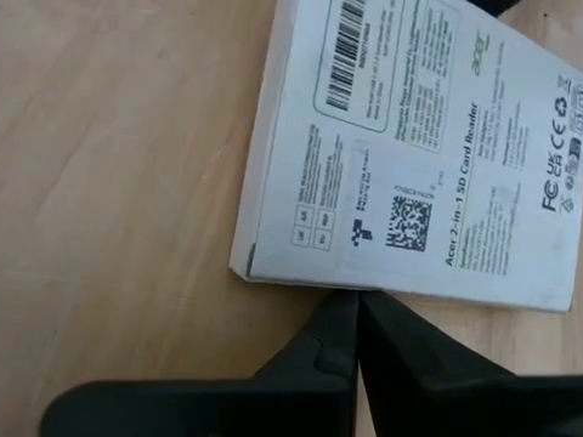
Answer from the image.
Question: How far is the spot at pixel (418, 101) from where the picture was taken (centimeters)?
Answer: 9.4cm

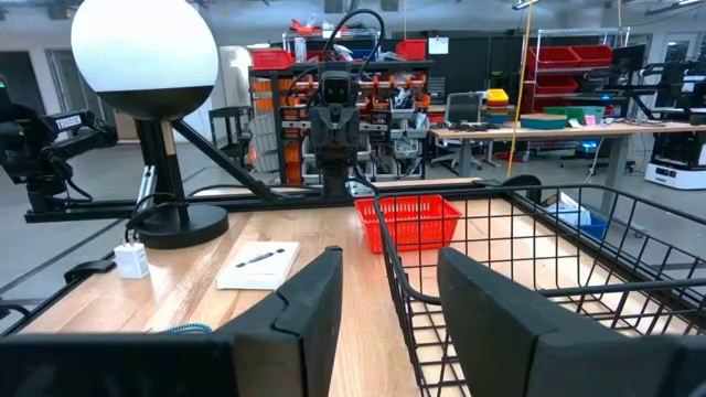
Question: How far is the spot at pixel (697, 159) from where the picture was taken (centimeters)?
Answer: 342.5cm

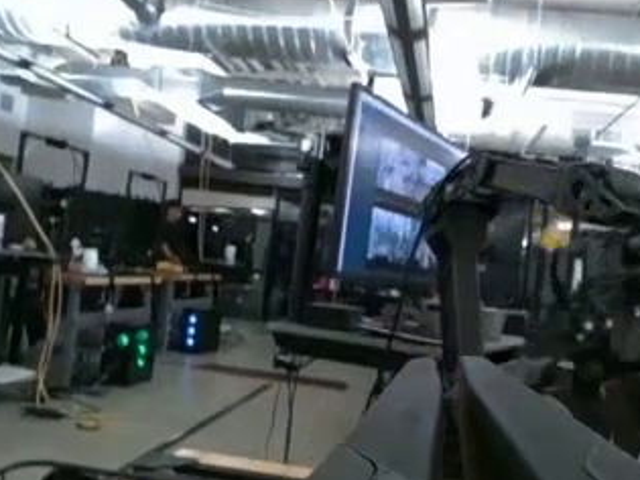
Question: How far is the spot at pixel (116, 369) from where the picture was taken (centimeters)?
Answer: 502.7cm

